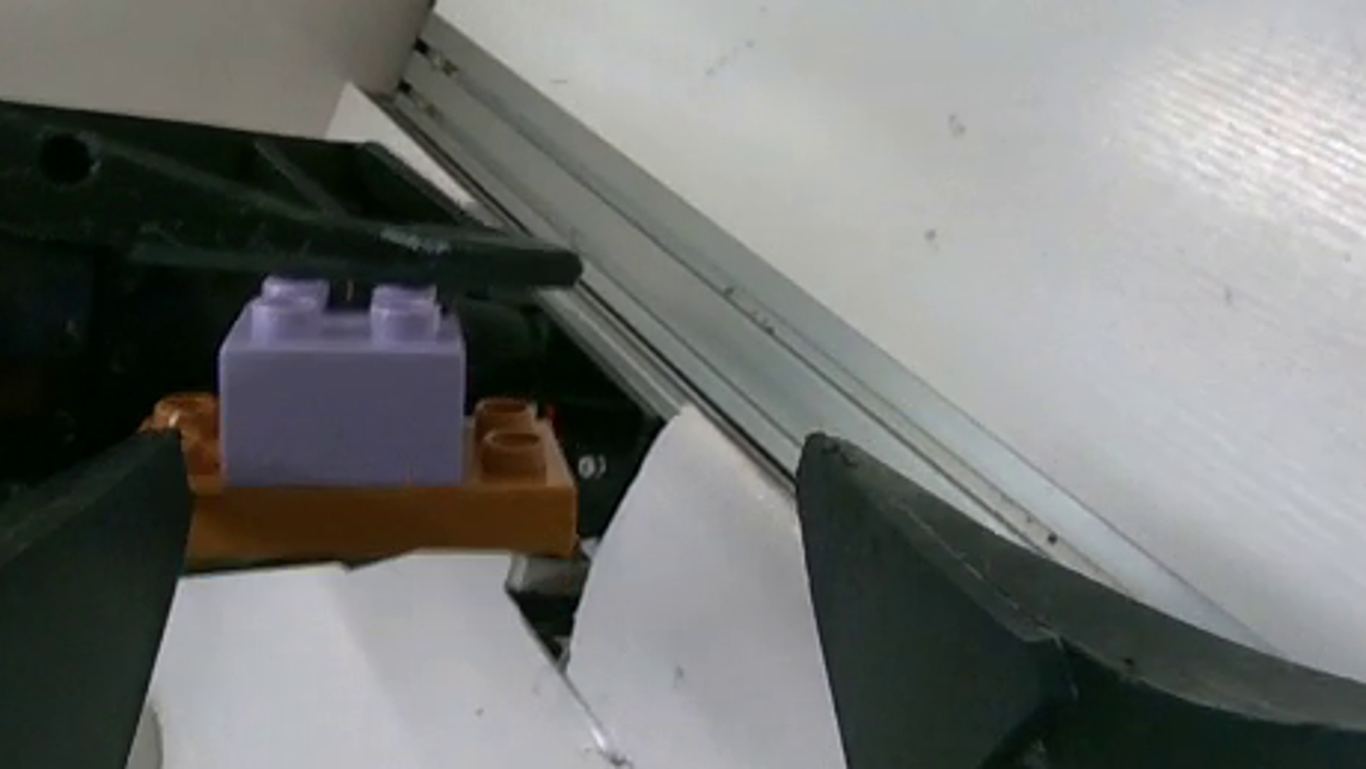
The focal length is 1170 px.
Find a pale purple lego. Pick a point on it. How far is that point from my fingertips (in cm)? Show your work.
Where the fingertips would meet: pixel (487, 462), depth: about 14.9 cm
Pale purple lego: pixel (340, 396), depth: about 15.7 cm
Ahead = object depth - fingertip depth = 15.7 - 14.9 = 0.8 cm
Right of the fingertips: about -2.0 cm
Down from the fingertips: about -0.8 cm
Total distance = sqrt(ahead^2 + right^2 + down^2) = sqrt(0.8^2 + (-2.0)^2 + (-0.8)^2) = 2.3 cm
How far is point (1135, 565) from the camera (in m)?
0.35
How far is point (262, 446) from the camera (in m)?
0.16
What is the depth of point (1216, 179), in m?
0.34
